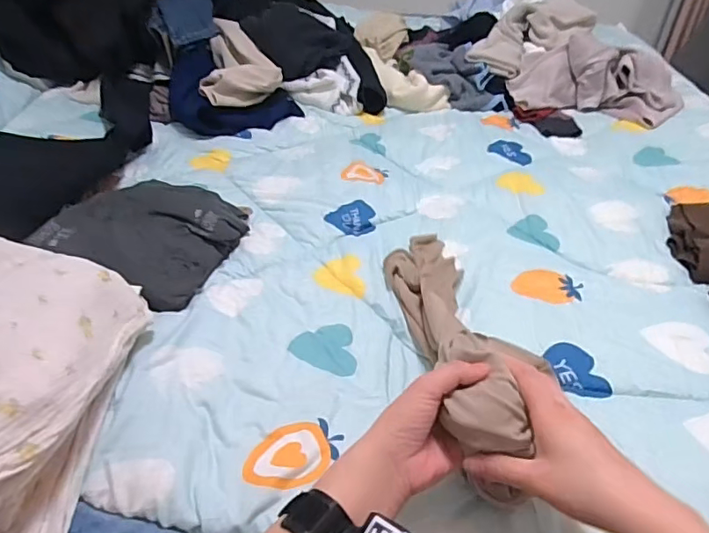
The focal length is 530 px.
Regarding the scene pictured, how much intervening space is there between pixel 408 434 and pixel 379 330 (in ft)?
0.848

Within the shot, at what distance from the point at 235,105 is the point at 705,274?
863 millimetres

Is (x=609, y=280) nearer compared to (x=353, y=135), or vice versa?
(x=609, y=280)

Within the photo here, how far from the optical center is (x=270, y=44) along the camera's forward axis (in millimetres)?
1202

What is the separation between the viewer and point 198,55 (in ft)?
3.588

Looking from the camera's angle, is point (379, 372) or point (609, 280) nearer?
point (379, 372)

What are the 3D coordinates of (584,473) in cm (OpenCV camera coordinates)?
(15.8, 14.2, 36.7)

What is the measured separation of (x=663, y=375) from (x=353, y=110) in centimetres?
80.5

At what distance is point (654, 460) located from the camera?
0.513 metres

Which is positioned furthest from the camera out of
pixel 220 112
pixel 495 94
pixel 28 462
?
pixel 495 94

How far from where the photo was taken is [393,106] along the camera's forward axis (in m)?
1.186

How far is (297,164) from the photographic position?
3.185 ft

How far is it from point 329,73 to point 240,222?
55.7 cm

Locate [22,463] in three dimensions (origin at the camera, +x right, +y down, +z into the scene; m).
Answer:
(-0.263, 0.156, 0.421)

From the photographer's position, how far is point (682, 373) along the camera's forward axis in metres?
0.606

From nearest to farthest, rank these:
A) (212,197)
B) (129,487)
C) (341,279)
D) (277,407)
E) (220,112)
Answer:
(129,487), (277,407), (341,279), (212,197), (220,112)

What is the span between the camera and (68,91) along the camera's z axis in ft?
3.611

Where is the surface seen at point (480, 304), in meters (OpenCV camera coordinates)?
(0.163, 0.049, 0.691)

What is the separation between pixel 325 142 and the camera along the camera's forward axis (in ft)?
3.474

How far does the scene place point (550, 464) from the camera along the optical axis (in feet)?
1.246

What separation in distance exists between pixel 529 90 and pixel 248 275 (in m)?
0.808

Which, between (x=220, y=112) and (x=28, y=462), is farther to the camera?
(x=220, y=112)

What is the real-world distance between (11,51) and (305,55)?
58.7 centimetres
